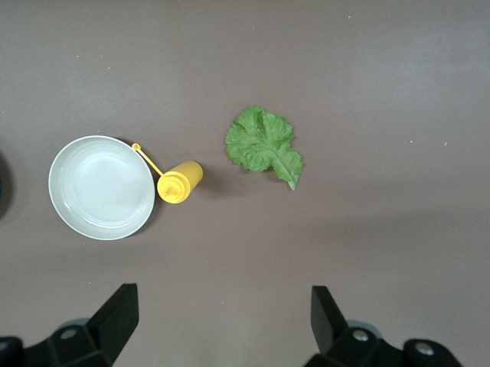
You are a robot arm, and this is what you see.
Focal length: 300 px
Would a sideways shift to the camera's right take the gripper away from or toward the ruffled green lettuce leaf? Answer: toward
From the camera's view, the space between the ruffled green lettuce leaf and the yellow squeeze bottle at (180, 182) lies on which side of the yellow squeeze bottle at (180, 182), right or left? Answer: right
